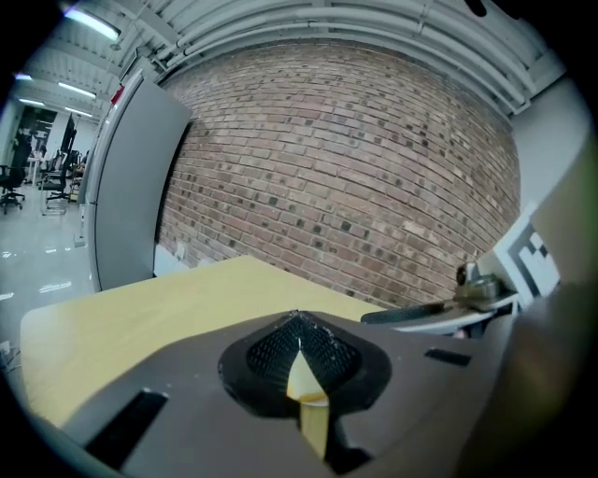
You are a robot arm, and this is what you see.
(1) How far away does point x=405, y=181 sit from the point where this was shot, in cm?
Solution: 56.7cm.
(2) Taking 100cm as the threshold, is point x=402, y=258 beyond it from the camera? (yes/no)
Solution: No.
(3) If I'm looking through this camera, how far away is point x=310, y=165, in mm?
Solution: 658mm.
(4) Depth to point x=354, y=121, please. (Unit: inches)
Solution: 23.3in.
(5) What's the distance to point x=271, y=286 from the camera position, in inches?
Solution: 15.4in.
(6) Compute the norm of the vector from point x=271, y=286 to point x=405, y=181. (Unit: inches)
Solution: 29.8in.
